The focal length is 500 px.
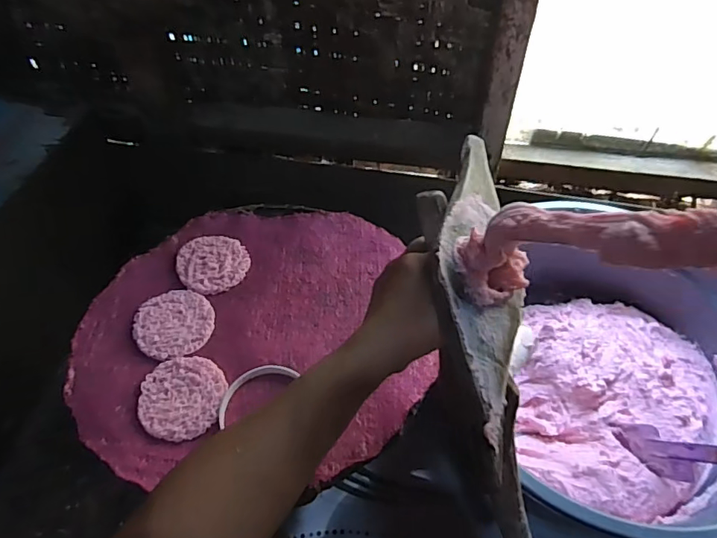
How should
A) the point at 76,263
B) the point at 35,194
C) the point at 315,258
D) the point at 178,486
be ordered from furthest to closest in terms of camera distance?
the point at 76,263
the point at 35,194
the point at 315,258
the point at 178,486

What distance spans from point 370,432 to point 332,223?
10.34 inches

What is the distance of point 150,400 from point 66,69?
745mm

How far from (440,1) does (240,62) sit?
0.351 metres

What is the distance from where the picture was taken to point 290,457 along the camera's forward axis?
316 mm

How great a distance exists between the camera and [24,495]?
1.983 ft

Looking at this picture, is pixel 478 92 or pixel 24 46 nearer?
pixel 478 92

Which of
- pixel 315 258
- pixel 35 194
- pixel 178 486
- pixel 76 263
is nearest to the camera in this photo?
pixel 178 486

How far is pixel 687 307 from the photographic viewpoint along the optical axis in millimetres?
673

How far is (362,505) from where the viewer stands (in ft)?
1.969

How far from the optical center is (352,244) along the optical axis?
58.2 centimetres

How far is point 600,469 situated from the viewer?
0.561 meters

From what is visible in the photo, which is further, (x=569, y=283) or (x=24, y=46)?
(x=24, y=46)

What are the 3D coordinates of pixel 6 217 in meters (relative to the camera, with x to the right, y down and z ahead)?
(-0.421, -0.062, 0.592)

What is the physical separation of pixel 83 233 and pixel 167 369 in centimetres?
37.4

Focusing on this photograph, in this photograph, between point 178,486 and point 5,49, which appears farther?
point 5,49

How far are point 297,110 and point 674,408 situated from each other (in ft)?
2.395

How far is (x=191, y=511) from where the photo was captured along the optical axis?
0.291 m

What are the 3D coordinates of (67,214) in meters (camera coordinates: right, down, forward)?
(-0.411, -0.076, 0.699)

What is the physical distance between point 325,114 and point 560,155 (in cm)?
40.5

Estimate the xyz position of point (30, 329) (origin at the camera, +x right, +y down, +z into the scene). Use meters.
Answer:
(-0.448, 0.083, 0.678)

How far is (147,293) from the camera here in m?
0.543

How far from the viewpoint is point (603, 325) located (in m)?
0.685
